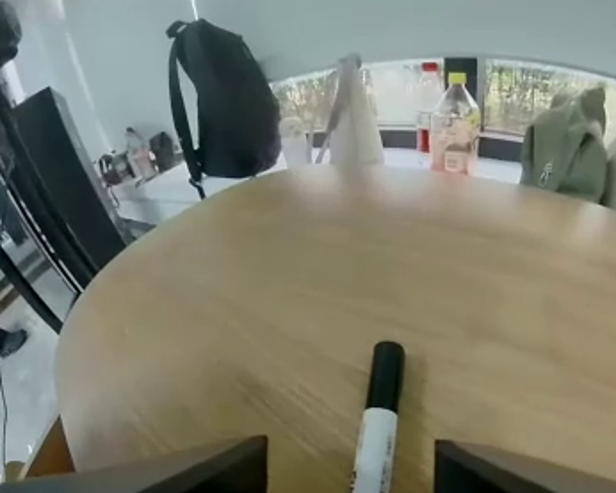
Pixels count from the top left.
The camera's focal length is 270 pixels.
Input: Need to know if the surface at x=547, y=360 is further from the camera than the surface at x=136, y=148. Answer yes or no.
Output: No.
Input: Estimate the extra distance from the camera to the surface at x=572, y=171 compared with the surface at x=171, y=331.
Output: 0.08 m.
Input: What's farther from the viewpoint: the surface at x=205, y=86 or the surface at x=250, y=226?
Output: The surface at x=205, y=86.
Input: how far away is the surface at x=335, y=258 from the camera in this shot
Output: 0.23 m.
